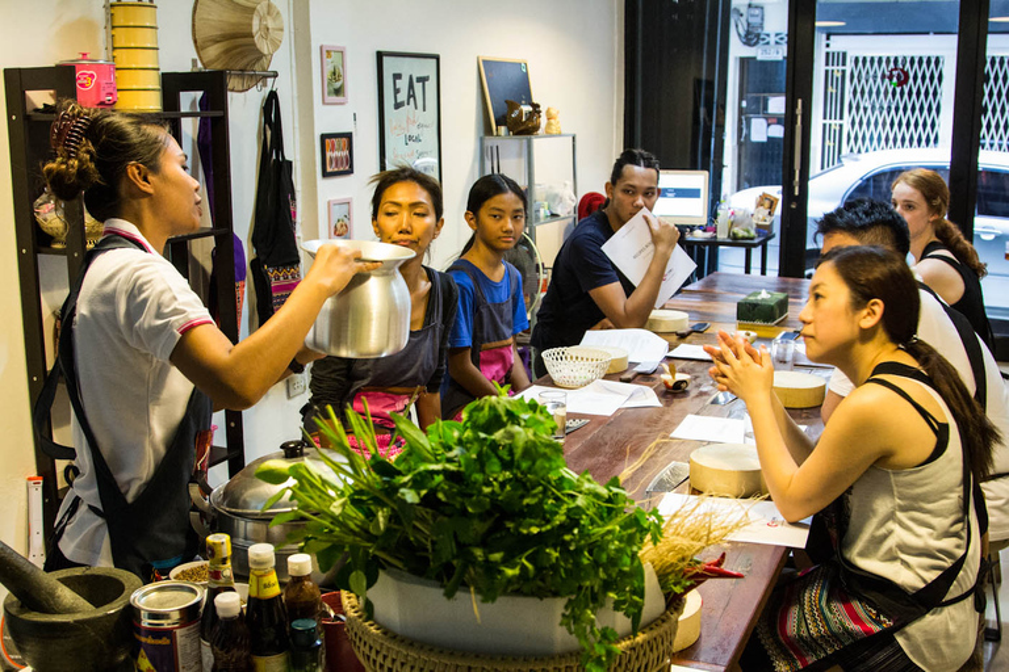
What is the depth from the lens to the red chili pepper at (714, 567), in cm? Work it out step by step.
Opposite edges: (686, 574), (743, 573)
Actual size parallel to the image plane ≈ 7.8 cm
Size in the image = sqrt((743 - 686)^2 + (574 - 573)^2) = 57 px
Focal length ≈ 990 px
Distance from the camera = focal length * actual size / size in the image = 990 * 7.8 / 57 = 135.5 cm
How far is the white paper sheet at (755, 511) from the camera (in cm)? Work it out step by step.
Opposite edges: (656, 507), (809, 525)
Actual size parallel to the image plane ≈ 31.2 cm
Size in the image = sqrt((809 - 656)^2 + (525 - 507)^2) = 154 px
Distance from the camera = focal length * actual size / size in the image = 990 * 31.2 / 154 = 200.6 cm
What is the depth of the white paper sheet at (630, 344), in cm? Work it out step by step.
Opposite edges: (579, 345), (669, 345)
Actual size parallel to the image plane ≈ 31.7 cm
Size in the image = 669 - 579 = 90 px
Distance from the camera = focal length * actual size / size in the image = 990 * 31.7 / 90 = 348.7 cm
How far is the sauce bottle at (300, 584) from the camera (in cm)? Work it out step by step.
Opposite edges: (299, 553), (304, 618)
Actual size parallel to the image plane ≈ 8.6 cm
Size in the image = sqrt((304 - 299)^2 + (618 - 553)^2) = 65 px
Distance from the camera = focal length * actual size / size in the image = 990 * 8.6 / 65 = 131.0 cm
